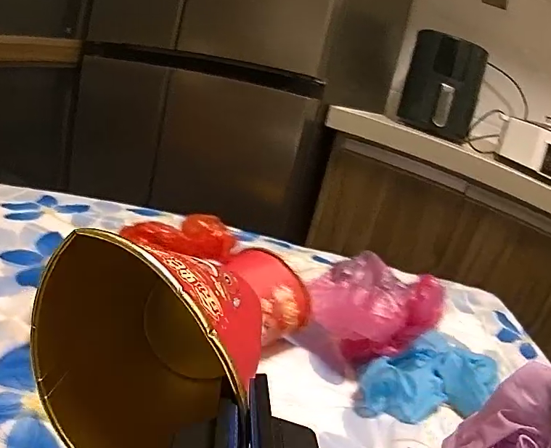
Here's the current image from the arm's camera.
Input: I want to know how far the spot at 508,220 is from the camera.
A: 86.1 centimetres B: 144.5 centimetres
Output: A
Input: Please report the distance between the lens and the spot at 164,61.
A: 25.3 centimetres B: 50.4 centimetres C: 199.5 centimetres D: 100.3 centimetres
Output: D
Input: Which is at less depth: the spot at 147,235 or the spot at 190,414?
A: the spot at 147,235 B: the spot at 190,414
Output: B
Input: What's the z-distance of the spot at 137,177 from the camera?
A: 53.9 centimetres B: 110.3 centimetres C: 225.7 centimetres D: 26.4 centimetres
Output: B
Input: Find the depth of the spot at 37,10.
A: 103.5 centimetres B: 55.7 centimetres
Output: A
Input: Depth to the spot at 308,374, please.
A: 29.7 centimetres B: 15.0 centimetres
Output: A
